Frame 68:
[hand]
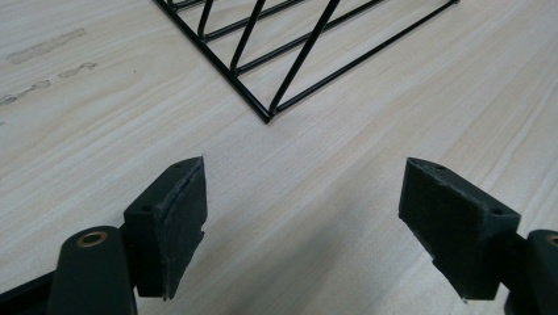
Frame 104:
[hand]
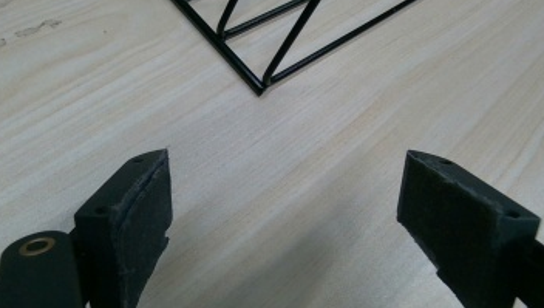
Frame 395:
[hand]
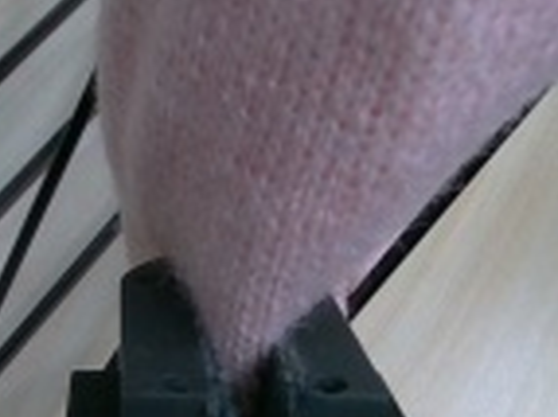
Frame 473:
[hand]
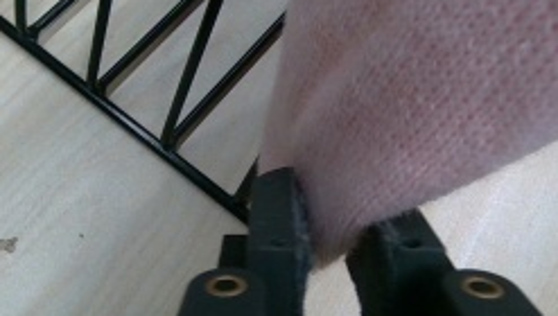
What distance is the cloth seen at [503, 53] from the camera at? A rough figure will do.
It's roughly 6 cm from the lens.
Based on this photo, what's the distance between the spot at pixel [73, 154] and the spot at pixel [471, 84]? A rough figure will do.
My estimate is 14 cm.
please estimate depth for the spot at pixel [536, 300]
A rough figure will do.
The camera is 17 cm from the spot at pixel [536, 300].
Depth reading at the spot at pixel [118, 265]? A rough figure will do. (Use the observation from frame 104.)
It's about 6 cm away.
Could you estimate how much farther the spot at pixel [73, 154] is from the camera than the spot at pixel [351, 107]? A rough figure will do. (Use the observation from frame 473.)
The spot at pixel [73, 154] is farther by 9 cm.
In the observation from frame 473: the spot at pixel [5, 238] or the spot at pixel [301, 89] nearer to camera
The spot at pixel [301, 89], I think.
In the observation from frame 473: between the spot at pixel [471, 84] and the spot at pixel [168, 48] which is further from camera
The spot at pixel [168, 48] is further.
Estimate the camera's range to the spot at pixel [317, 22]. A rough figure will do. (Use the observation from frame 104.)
Somewhere near 18 cm.
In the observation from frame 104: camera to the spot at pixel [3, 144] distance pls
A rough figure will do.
About 12 cm from the camera.
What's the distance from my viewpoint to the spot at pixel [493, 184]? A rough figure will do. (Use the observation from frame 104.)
Approximately 15 cm.
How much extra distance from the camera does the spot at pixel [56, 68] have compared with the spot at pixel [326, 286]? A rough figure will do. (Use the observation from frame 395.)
Around 19 cm, I think.
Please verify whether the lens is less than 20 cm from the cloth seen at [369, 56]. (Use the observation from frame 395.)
Yes
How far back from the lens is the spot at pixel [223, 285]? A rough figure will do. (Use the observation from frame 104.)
Roughly 11 cm from the viewpoint.
